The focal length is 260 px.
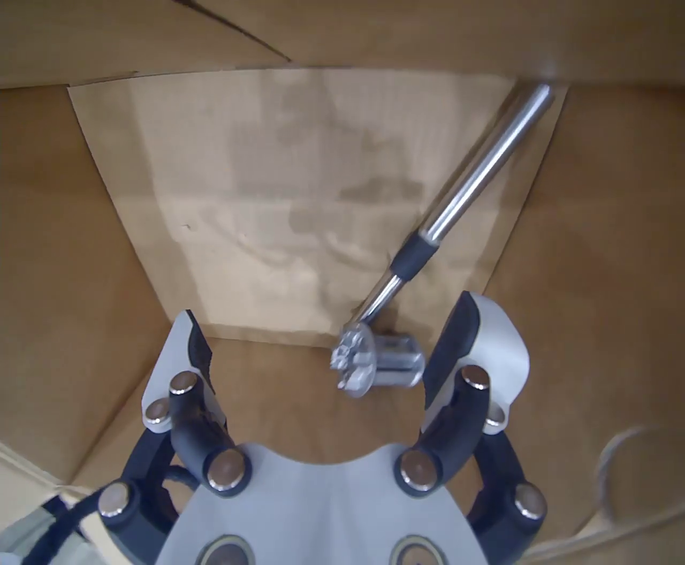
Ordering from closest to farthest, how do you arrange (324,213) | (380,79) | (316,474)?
(316,474) < (380,79) < (324,213)

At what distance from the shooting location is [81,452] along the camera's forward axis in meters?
0.183

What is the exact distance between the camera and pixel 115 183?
0.183 meters

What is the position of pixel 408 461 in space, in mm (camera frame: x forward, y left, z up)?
(62, -18, -43)

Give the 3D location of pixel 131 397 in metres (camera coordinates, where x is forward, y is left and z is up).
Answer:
(0.225, 0.176, -0.099)

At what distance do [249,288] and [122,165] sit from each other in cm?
12.6

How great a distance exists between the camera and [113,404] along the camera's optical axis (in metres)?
0.210

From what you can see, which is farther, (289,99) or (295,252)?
(295,252)

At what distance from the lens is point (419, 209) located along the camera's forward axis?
0.172 m

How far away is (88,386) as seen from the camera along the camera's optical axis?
18.7 cm

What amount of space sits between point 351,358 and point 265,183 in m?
0.141

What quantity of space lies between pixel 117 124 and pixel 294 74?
0.120m

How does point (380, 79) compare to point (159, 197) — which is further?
point (159, 197)

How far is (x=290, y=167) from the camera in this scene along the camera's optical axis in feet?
0.541

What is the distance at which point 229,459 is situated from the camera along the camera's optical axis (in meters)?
0.063

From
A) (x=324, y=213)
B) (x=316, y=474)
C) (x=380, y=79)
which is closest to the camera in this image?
(x=316, y=474)

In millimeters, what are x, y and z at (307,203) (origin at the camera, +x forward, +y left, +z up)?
(178, 18, 54)

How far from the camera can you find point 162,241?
0.208m

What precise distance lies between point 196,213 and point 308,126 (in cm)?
10.4

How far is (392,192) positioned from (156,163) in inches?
6.27

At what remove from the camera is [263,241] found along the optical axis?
0.199 metres

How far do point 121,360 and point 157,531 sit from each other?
0.200 meters
